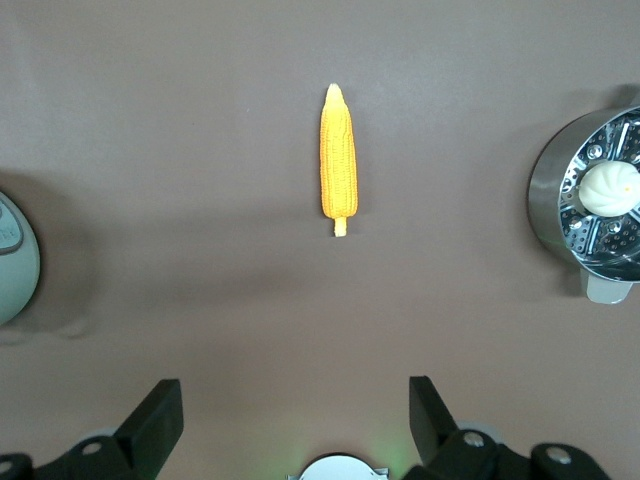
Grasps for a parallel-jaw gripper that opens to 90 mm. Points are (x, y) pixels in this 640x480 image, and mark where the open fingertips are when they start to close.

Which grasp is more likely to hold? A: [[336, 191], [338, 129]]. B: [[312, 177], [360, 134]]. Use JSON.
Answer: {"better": "B", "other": "too_narrow"}

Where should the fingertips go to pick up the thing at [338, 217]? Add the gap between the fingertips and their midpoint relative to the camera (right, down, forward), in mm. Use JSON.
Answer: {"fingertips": [[313, 163], [361, 160]], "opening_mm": 68, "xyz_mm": [21, -112, 543]}

